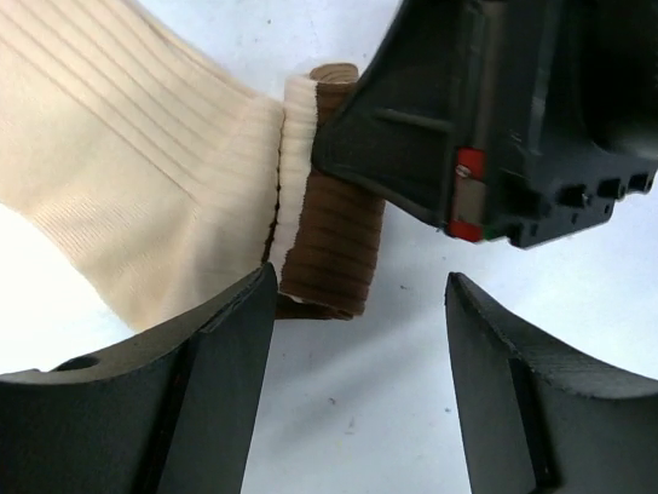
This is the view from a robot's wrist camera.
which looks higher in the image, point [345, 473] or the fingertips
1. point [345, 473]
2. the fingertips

2.

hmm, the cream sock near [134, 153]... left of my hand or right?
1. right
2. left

2.

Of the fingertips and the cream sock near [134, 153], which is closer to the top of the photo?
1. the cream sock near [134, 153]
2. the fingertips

1.

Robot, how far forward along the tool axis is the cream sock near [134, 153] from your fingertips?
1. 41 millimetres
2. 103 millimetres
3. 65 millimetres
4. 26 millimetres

1.

